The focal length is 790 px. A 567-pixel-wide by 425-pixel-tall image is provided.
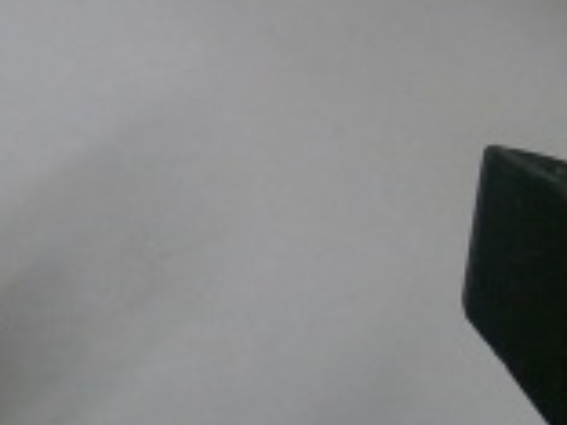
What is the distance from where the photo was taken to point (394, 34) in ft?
0.710

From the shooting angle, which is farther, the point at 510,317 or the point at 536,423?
the point at 536,423

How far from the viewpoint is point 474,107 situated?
0.721 feet

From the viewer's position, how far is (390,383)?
0.168 m

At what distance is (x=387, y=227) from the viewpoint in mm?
186

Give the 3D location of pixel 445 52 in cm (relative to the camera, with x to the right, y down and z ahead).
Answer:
(4.3, -4.4, 22.4)

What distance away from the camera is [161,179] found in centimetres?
16.0

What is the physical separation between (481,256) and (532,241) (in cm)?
1.7

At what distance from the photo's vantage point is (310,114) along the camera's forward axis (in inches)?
7.43

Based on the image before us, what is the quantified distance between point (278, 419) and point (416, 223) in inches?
2.46

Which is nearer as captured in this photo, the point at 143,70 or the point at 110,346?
the point at 110,346

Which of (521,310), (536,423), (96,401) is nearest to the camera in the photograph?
(521,310)

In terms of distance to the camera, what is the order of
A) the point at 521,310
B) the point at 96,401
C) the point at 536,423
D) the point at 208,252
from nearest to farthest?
the point at 521,310, the point at 96,401, the point at 208,252, the point at 536,423

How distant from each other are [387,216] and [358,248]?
1.3 cm

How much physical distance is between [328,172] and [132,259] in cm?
5.5

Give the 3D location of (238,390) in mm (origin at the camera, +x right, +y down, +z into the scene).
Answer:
(-9, 33, 149)

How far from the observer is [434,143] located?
206 mm

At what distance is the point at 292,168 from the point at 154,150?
0.109 feet

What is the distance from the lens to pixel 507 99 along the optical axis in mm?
228

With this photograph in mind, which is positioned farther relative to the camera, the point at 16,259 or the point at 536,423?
the point at 536,423

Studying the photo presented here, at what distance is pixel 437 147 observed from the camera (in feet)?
0.676

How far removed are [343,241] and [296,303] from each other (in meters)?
0.021

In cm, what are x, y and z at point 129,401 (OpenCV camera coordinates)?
(-2.7, 3.3, 13.7)
